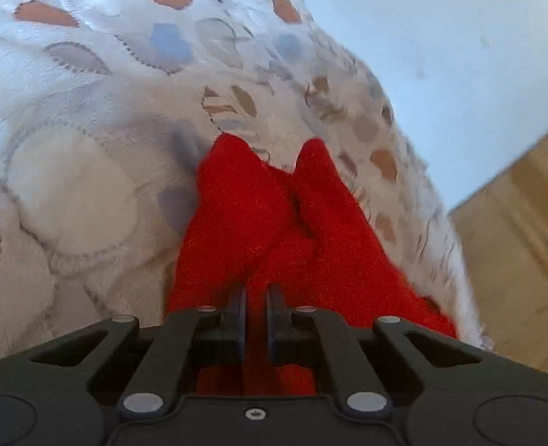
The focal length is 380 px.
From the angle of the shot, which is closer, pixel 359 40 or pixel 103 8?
pixel 103 8

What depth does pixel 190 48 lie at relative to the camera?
329 millimetres

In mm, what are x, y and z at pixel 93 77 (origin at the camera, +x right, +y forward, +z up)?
(-94, 173, 75)

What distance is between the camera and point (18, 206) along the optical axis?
5.14 inches

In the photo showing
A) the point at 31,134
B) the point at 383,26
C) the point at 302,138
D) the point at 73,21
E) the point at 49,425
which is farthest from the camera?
the point at 383,26

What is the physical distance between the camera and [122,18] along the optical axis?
268 millimetres

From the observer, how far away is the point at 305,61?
548 millimetres

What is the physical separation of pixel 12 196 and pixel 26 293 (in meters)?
0.047

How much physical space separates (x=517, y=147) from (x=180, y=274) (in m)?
1.836

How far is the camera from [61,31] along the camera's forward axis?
0.613 feet

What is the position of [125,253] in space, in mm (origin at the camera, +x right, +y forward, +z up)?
(-65, 158, -14)

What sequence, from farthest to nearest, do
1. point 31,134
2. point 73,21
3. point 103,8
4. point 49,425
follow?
point 103,8 → point 73,21 → point 31,134 → point 49,425

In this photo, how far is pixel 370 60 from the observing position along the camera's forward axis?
140.7 centimetres

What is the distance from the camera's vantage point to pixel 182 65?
298 mm

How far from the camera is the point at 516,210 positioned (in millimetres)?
1364

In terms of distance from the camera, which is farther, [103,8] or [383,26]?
[383,26]

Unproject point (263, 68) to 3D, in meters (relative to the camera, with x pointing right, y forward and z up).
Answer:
(-0.012, 0.452, 0.193)

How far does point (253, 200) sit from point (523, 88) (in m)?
1.740

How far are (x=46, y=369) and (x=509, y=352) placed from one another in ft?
4.184

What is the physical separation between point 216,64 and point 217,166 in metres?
0.189

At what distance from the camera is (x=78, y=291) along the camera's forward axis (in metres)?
0.131

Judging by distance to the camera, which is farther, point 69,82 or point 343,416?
point 69,82

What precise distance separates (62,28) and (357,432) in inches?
9.97
